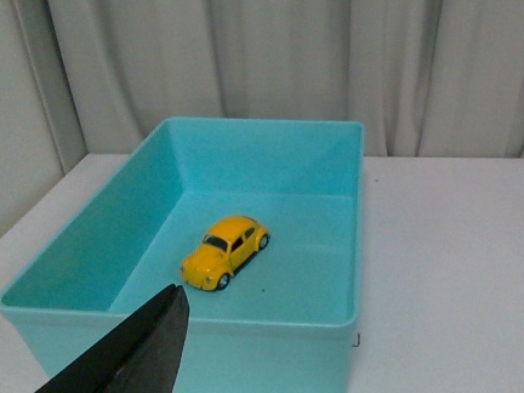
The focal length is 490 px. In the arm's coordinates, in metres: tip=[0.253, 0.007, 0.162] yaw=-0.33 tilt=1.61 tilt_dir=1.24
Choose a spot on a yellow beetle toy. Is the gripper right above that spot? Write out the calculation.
Yellow beetle toy: at (223, 250)
Where the gripper would land: below the picture
Offset right in the picture ≈ -0.103 m
Offset up in the picture ≈ 0.295 m
Picture right, in the arm's axes = (cos(yaw), sin(yaw)) = (cos(-0.33), sin(-0.33)) = (0.946, -0.324)
Picture up, in the arm's axes = (-sin(yaw), cos(yaw)) = (0.324, 0.946)
Move = offset right × picture right + offset up × picture up = -0.103 × (0.946, -0.324) + 0.295 × (0.324, 0.946) = (-0.002, 0.312) m
Target = tip + move = (0.253, 0.007) + (-0.002, 0.312) = (0.251, 0.319) m
Length of the move = √((-0.002)² + 0.312²) = 0.312 m
Lined up (within 0.02 m)? 0.312 ≥ 0.02, so no
